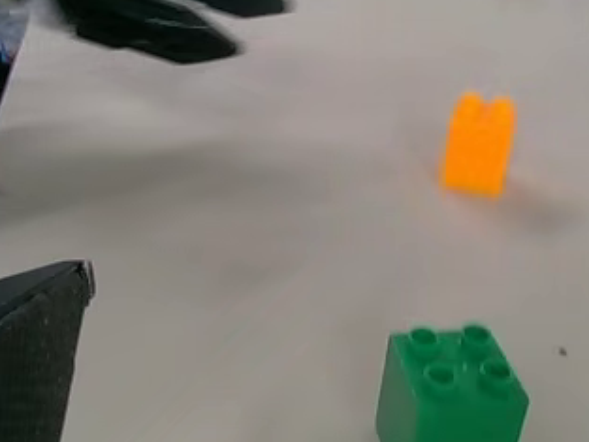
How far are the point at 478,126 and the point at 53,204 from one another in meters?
0.204

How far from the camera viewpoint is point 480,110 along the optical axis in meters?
0.356

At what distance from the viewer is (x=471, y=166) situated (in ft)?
1.203

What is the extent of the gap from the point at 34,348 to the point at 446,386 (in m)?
0.130

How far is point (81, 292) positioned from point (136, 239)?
0.226 m

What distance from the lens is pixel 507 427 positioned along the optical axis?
19.5cm

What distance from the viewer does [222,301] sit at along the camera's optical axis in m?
0.291

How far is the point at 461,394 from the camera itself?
0.193 meters

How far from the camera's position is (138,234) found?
33.1cm

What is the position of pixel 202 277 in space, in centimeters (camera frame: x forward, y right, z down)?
(30.6, -3.8, 2.3)

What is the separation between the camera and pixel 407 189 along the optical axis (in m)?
0.381

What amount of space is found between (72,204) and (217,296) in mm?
99

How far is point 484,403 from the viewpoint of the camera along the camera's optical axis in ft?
0.625

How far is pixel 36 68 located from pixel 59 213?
258 mm

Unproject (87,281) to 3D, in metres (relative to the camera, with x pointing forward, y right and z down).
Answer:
(0.108, -0.030, 0.009)

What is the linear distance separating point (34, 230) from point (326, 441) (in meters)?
0.171

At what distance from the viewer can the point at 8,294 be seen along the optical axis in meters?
0.082

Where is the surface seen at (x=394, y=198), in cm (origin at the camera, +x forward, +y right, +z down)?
(37.2, 5.0, -1.1)
